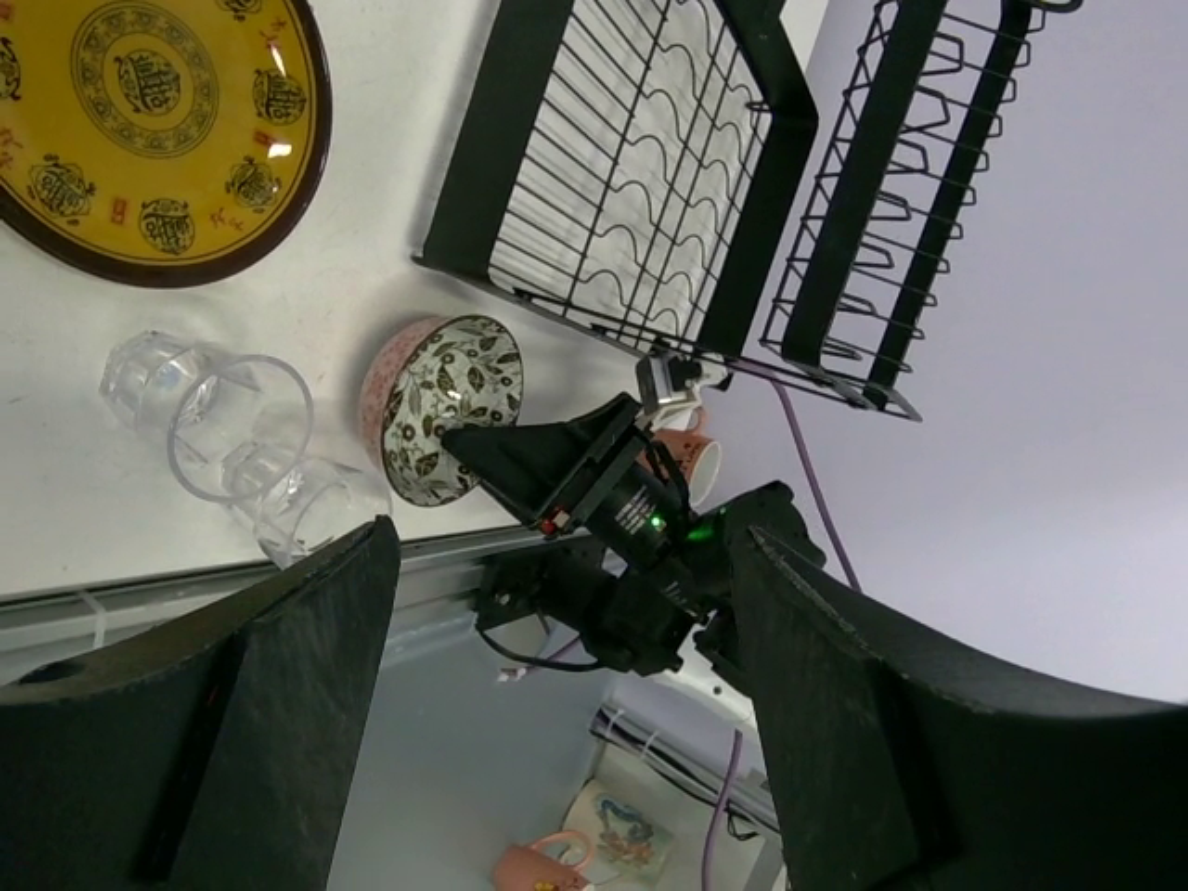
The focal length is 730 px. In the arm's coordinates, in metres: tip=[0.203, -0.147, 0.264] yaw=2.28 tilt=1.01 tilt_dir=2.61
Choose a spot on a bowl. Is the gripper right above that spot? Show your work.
Bowl: pixel (448, 372)
Spot straight below the gripper: (3, 277)
Gap right in the picture ≈ 0.196 m
Gap up in the picture ≈ -0.121 m
Picture right, in the arm's axes = (cos(yaw), sin(yaw)) = (cos(2.28), sin(2.28)) = (-0.651, 0.759)
Picture up, in the arm's axes = (-sin(yaw), cos(yaw)) = (-0.759, -0.651)
Move = gap right × picture right + gap up × picture up = 0.196 × (-0.651, 0.759) + (-0.121) × (-0.759, -0.651) = (-0.036, 0.228) m
New position = tip + move = (0.203, -0.147) + (-0.036, 0.228) = (0.167, 0.081) m
Length of the move = √((-0.036)² + 0.228²) = 0.231 m
Lined up (within 0.02 m)? 0.231 ≥ 0.02, so no
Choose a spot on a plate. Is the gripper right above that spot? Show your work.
Plate: pixel (167, 121)
Spot straight below the gripper: (3, 277)
Gap right in the picture ≈ 0.075 m
Gap up in the picture ≈ 0.043 m
Picture right, in the arm's axes = (cos(yaw), sin(yaw)) = (cos(2.28), sin(2.28)) = (-0.651, 0.759)
Picture up, in the arm's axes = (-sin(yaw), cos(yaw)) = (-0.759, -0.651)
Move = gap right × picture right + gap up × picture up = 0.075 × (-0.651, 0.759) + 0.043 × (-0.759, -0.651) = (-0.081, 0.029) m
New position = tip + move = (0.203, -0.147) + (-0.081, 0.029) = (0.122, -0.118) m
Length of the move = √((-0.081)² + 0.029²) = 0.086 m
Lined up (within 0.02 m)? 0.086 ≥ 0.02, so no
